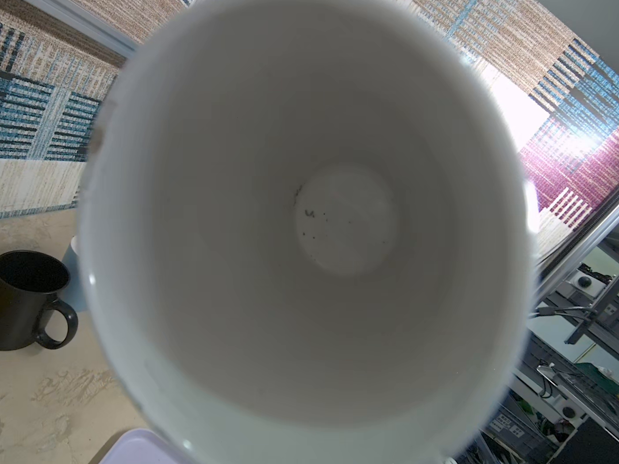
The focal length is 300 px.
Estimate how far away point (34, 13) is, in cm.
43.0
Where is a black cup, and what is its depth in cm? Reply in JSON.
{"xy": [21, 299], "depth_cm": 35.8}
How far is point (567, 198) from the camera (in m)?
0.68
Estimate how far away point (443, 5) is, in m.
0.63
